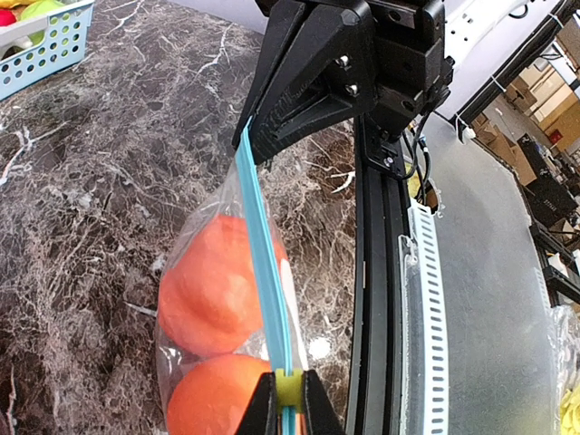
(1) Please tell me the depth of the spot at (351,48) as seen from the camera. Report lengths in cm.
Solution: 12.0 centimetres
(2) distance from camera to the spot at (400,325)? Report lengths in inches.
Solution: 10.8 inches
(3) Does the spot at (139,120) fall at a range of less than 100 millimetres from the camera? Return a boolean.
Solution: false
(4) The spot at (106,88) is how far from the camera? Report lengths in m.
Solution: 0.278 metres
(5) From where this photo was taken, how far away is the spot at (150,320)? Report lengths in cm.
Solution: 19.2 centimetres
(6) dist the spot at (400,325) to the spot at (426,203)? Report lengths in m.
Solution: 0.198 metres
